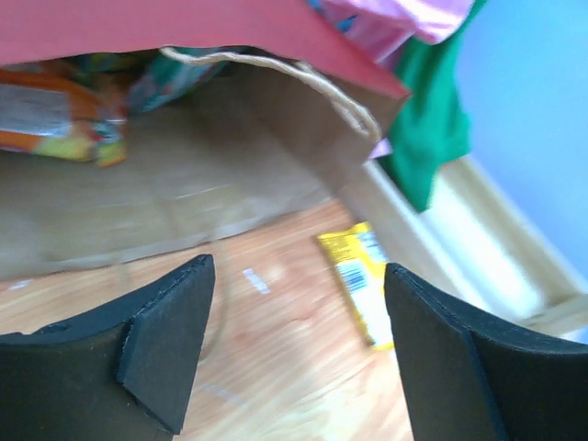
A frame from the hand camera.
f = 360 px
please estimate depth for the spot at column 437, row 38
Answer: 0.242 m
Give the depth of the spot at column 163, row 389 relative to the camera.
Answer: 0.098 m
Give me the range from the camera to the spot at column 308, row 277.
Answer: 0.326 m
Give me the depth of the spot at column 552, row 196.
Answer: 0.482 m
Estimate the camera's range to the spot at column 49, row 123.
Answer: 0.246 m
